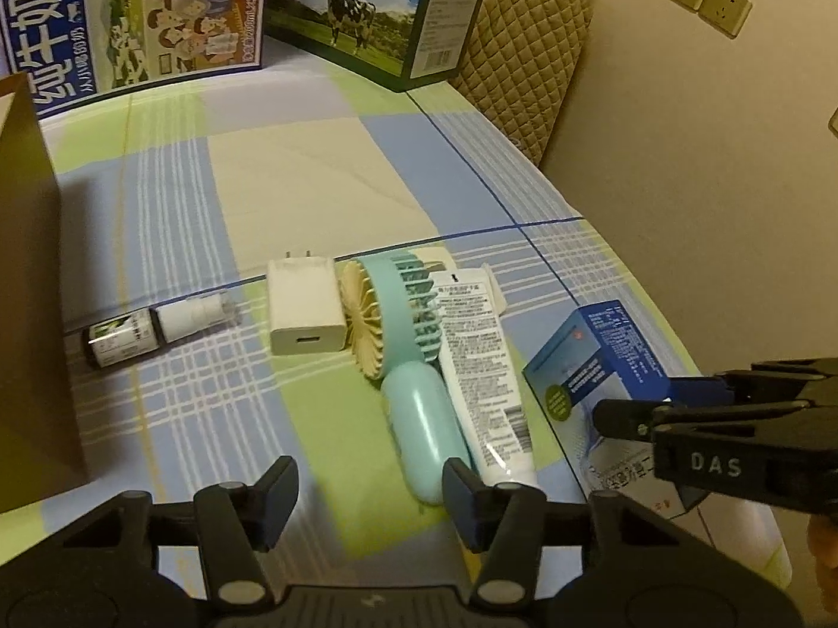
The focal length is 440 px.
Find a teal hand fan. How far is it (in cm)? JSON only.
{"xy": [400, 360], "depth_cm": 21.3}
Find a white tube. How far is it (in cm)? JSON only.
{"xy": [482, 367], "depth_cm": 22.9}
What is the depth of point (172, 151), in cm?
32.3
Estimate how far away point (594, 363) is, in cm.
20.8
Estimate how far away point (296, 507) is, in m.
0.205
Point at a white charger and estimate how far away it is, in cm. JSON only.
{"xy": [303, 312], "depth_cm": 23.4}
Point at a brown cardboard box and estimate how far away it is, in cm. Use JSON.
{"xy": [9, 312], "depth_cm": 14.1}
